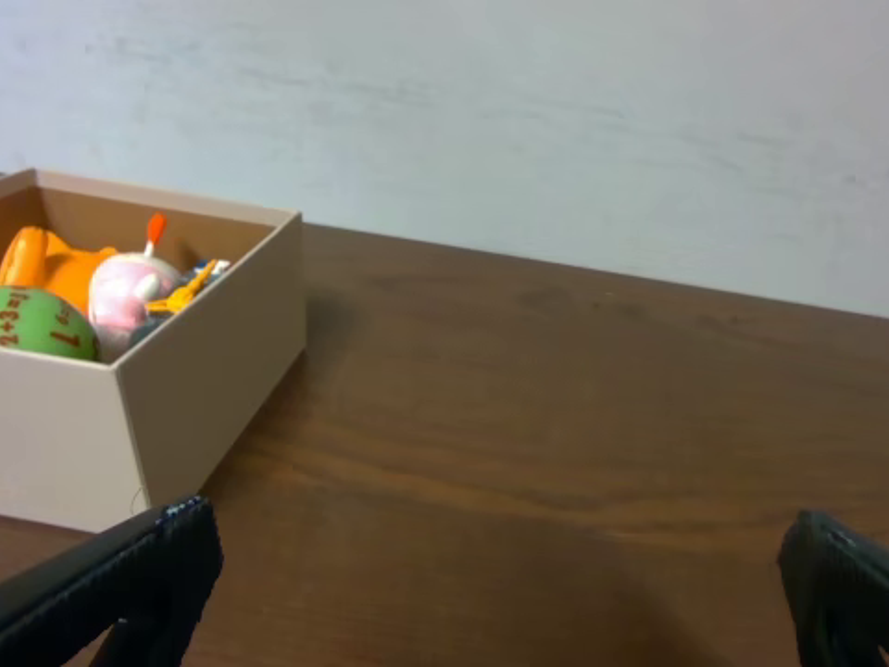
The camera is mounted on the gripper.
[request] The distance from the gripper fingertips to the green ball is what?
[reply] ~0.275 metres
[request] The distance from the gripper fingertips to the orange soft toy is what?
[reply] ~0.382 metres
